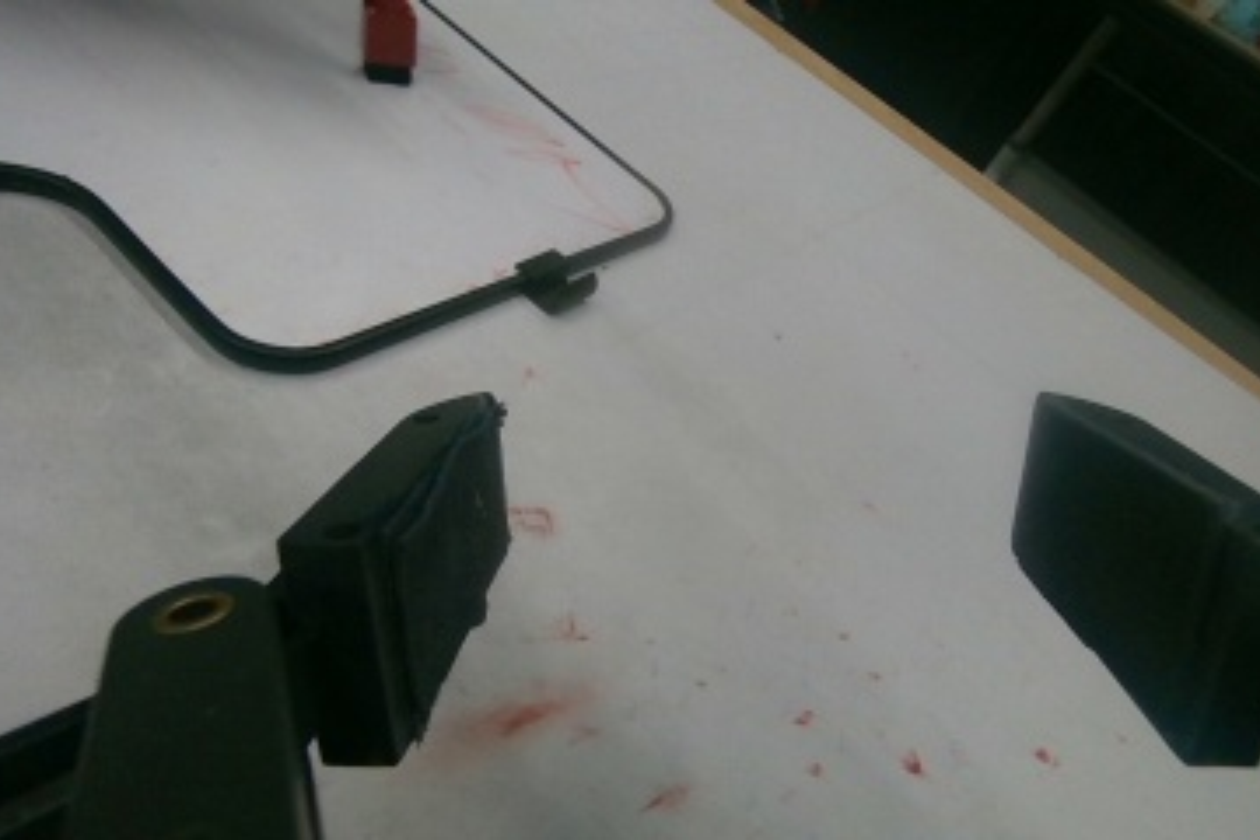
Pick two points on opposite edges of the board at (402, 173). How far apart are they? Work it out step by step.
Physical size ≈ 16.5 cm
Opposite edges: (57, 173), (624, 173)
Size in the image = 624 - 57 = 567 px
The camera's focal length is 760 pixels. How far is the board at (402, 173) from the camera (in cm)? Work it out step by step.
Distance = focal length × physical size / size in the image = 760 × 16.5 / 567 = 22.1 cm
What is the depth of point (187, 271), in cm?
17.8
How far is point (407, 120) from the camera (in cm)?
25.1
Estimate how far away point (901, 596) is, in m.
0.206
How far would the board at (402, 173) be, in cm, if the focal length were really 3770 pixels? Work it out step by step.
Distance = focal length × physical size / size in the image = 3770 × 16.5 / 567 = 109.7 cm
